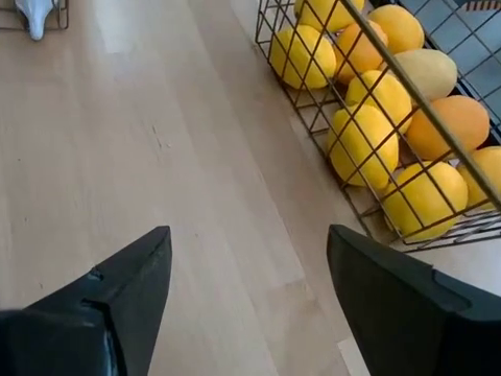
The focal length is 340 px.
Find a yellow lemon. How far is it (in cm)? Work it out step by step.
Location: (388, 92)
Endpoints: (351, 79), (411, 110)
Apparent size = √((411 − 351)² + (110 − 79)²) = 68 px
Physical size ≈ 5.6 cm
Distance = focal length × physical size / apparent size = 340 × 5.6 / 68 = 28.0 cm
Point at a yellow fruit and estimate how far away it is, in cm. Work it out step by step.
Location: (301, 51)
Endpoints: (269, 56), (334, 56)
Apparent size = 334 − 269 = 65 px
Physical size ≈ 6.1 cm
Distance = focal length × physical size / apparent size = 340 × 6.1 / 65 = 31.9 cm
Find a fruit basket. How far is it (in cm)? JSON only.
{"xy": [454, 178], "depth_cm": 25.8}
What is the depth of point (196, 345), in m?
0.221
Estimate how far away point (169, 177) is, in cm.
26.9
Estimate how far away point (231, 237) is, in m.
0.258
